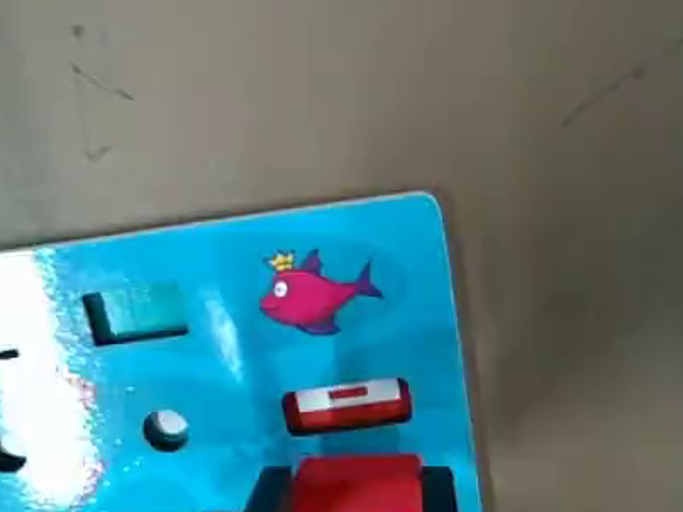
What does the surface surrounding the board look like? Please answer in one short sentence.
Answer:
It is a plain, brownish-grey surface with a few dark scuff marks.
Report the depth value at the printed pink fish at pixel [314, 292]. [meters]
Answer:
0.167
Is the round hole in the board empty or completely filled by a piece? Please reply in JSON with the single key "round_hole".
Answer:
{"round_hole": "empty"}
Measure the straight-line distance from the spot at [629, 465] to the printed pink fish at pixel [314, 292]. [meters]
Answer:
0.100
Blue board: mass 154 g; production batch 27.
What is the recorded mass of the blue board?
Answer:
154 g
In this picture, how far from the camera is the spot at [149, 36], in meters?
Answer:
0.159
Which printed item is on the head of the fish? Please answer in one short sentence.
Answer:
A yellow crown is on the head of the fish.
